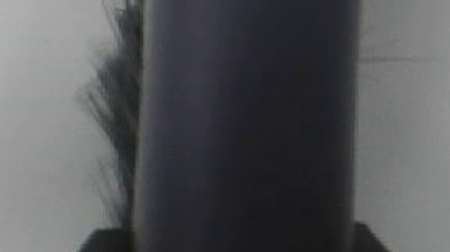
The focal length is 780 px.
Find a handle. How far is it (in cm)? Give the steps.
Position in the image: (248, 47)
Edges: (143, 104), (354, 112)
Size in pixels = √((354 − 143)² + (112 − 104)²) = 211 px
Physical size ≈ 3.0 cm
Depth = focal length × physical size / size in pixels = 780 × 3.0 / 211 = 11.1 cm
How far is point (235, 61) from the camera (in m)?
0.104
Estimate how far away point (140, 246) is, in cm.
10.4
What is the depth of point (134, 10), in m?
0.183
